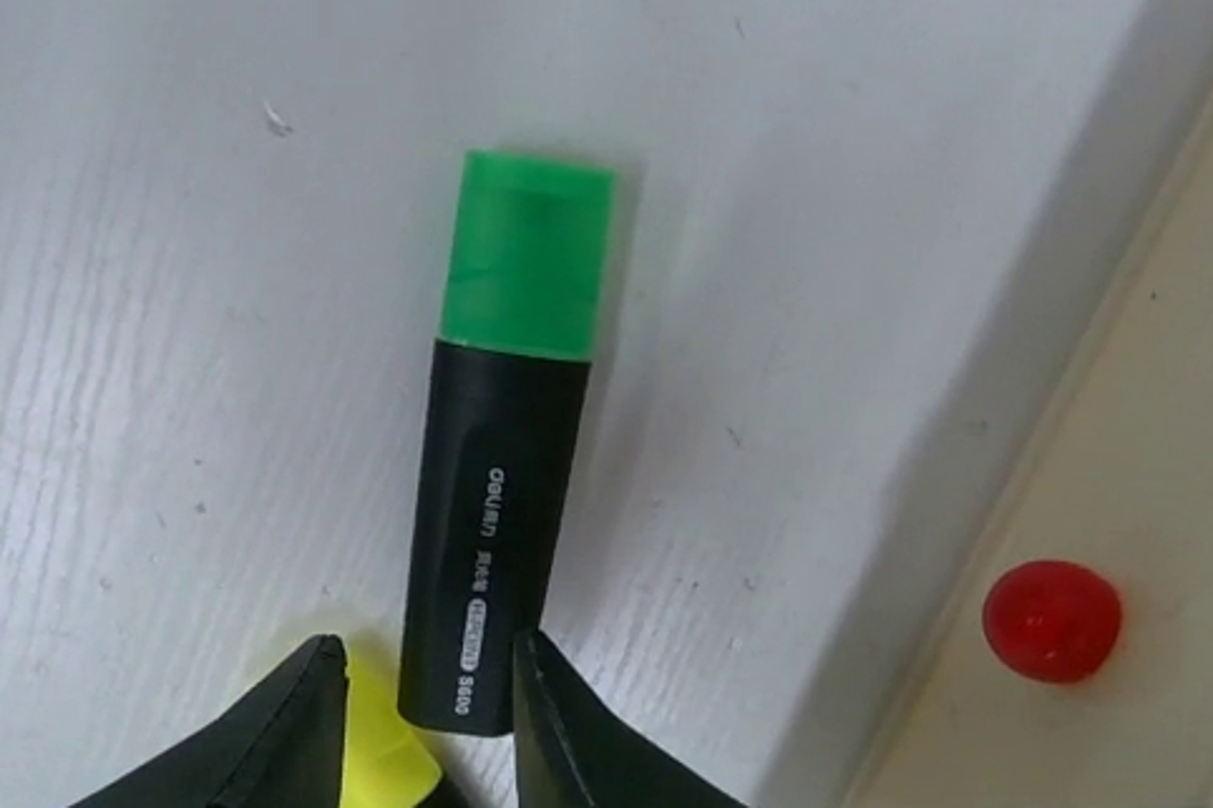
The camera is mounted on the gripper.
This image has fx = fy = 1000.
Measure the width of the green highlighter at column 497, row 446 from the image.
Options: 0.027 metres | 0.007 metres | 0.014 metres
0.027 metres
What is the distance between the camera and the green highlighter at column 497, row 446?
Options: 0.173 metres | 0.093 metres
0.173 metres
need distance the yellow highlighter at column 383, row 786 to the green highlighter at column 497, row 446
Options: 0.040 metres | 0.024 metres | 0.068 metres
0.068 metres
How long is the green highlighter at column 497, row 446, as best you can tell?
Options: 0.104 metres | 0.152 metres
0.104 metres
